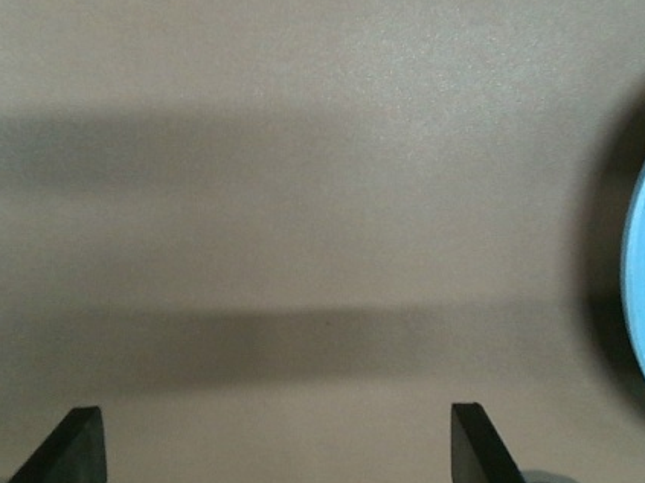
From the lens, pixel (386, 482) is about 259 millimetres away.
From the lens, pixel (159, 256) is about 233 millimetres away.
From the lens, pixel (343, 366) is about 247 millimetres away.
